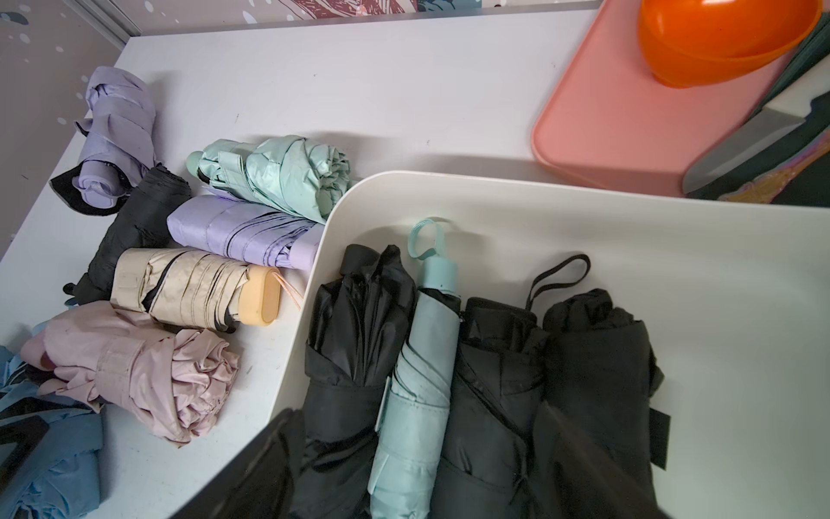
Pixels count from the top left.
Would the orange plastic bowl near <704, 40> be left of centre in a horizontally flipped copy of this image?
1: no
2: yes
2
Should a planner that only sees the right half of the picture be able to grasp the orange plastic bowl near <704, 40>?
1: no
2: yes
2
